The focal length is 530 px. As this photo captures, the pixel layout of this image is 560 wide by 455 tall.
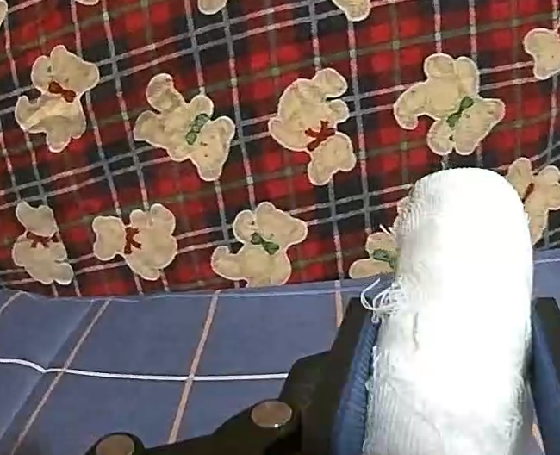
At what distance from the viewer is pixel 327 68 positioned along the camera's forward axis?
0.347 meters

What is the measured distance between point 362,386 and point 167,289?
340 millimetres

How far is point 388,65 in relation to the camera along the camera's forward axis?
0.341m

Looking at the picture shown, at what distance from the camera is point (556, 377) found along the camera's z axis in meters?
0.081

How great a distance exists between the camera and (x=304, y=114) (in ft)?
1.182

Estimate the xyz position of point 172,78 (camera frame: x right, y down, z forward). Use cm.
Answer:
(-7.8, -9.8, 35.3)

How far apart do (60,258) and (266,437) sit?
38.4cm

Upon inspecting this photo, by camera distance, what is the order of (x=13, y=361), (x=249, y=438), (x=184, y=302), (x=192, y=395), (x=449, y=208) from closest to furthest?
(x=249, y=438) < (x=449, y=208) < (x=192, y=395) < (x=13, y=361) < (x=184, y=302)

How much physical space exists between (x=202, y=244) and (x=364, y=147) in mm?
143

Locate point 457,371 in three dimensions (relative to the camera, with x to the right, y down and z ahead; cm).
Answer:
(3.3, 2.8, 9.6)

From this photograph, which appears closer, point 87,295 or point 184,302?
point 184,302

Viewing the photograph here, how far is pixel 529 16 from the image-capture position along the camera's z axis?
1.019ft

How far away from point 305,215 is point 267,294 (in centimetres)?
6.4

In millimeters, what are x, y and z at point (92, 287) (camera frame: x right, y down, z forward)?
(-161, 51, 427)

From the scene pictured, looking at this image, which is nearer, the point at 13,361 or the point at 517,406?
the point at 517,406

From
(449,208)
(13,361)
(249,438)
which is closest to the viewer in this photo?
(249,438)

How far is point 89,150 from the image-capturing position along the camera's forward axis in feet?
1.219

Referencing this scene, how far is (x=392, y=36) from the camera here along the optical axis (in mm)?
333

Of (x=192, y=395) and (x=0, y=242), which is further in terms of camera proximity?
(x=0, y=242)

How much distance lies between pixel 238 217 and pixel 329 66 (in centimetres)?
12.7

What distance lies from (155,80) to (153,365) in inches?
7.28

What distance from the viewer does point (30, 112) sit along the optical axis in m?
0.359

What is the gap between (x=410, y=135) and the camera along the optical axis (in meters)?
0.358
